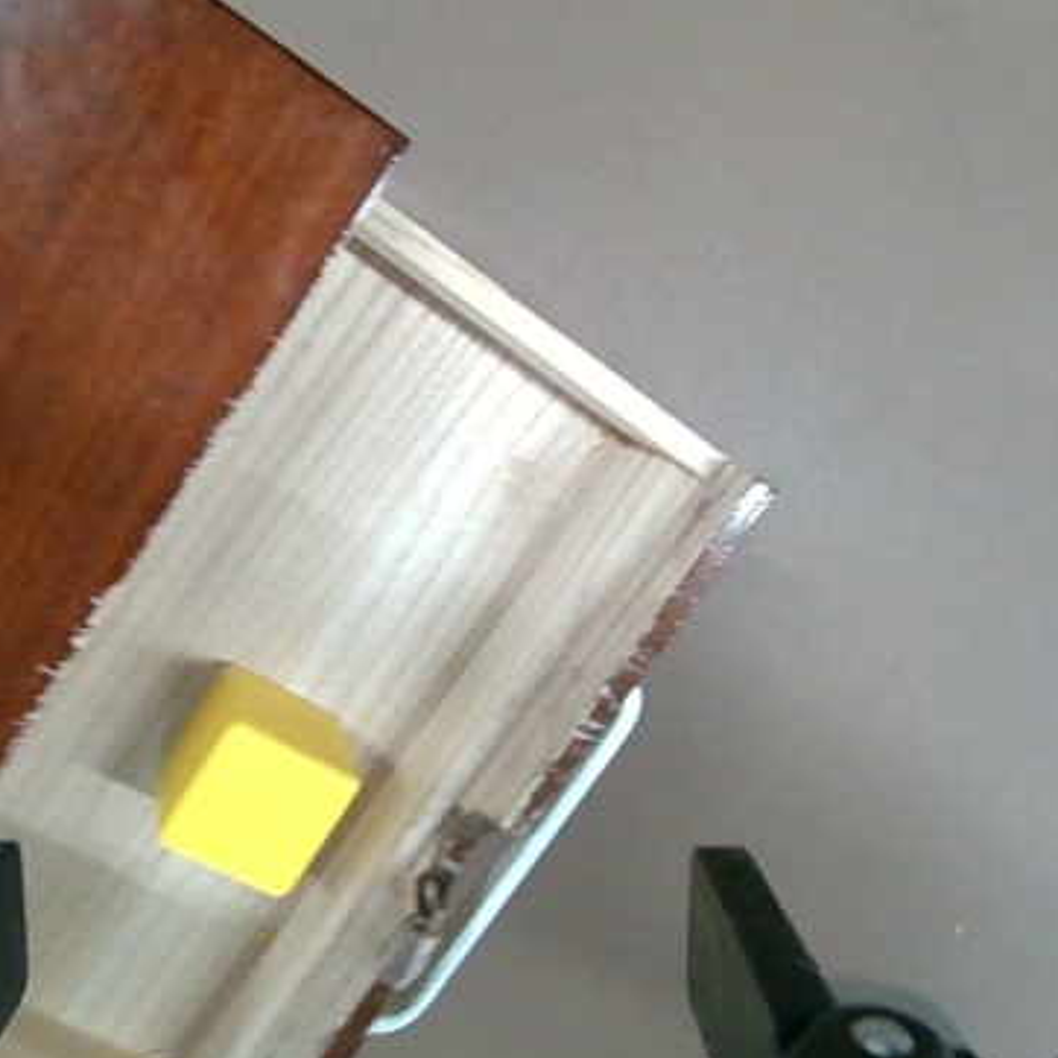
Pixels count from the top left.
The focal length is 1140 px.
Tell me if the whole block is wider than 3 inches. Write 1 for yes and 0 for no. 0
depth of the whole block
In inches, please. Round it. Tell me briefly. Close to 14 inches.
